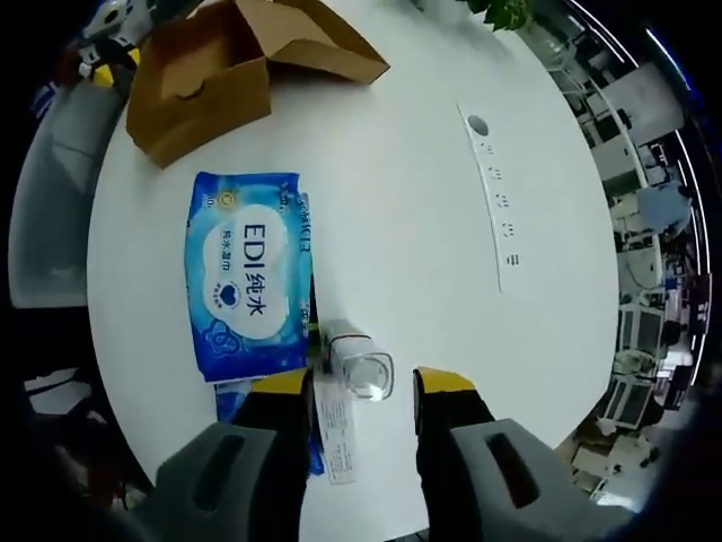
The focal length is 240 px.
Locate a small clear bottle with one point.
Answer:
[358,368]

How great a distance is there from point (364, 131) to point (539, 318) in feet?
1.205

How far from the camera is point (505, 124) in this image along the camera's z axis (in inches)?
12.29

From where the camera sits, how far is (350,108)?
0.821ft

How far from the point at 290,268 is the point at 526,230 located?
327 millimetres

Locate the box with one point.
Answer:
(226,68)

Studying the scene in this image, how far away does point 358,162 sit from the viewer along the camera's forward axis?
0.245 m

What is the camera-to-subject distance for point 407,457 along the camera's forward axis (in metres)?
0.230

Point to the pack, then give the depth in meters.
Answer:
(251, 281), 0.178 meters

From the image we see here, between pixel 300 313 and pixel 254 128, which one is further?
pixel 254 128

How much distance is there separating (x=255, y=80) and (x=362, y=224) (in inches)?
7.49

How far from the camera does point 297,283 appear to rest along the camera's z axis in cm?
19.0

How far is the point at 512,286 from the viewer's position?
27.8cm

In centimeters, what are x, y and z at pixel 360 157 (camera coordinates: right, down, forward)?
(-0.2, -12.2, 24.6)

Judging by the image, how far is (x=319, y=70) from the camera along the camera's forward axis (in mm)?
247

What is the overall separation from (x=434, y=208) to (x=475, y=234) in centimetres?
6.4

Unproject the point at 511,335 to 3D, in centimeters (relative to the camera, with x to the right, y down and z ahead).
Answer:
(20.7, 9.5, 27.3)

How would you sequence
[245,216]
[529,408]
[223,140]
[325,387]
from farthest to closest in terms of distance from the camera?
1. [529,408]
2. [223,140]
3. [245,216]
4. [325,387]

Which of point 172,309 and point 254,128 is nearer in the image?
point 172,309

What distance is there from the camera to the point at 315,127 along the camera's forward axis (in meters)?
0.239
